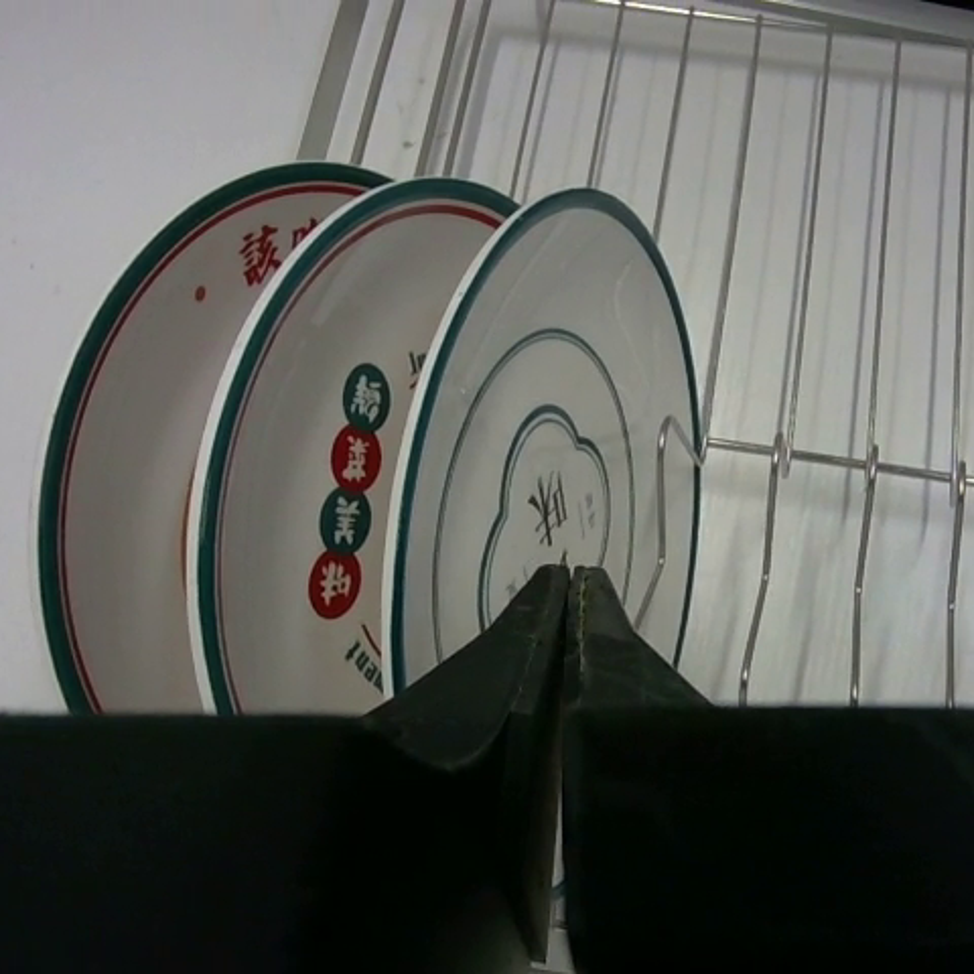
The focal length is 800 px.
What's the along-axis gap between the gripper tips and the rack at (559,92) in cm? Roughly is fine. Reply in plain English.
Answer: Looking down the gripper's axis, the fingertips are behind the rack by 28 cm.
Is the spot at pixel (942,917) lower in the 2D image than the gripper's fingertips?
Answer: Yes.
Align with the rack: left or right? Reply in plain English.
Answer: With respect to the fingers, the rack is located on the left.
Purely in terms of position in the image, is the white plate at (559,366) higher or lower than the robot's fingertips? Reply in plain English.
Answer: The white plate at (559,366) is higher in the image.
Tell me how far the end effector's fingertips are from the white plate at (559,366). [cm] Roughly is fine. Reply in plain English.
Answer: The separation between the fingertips and the white plate at (559,366) measures 8 cm.
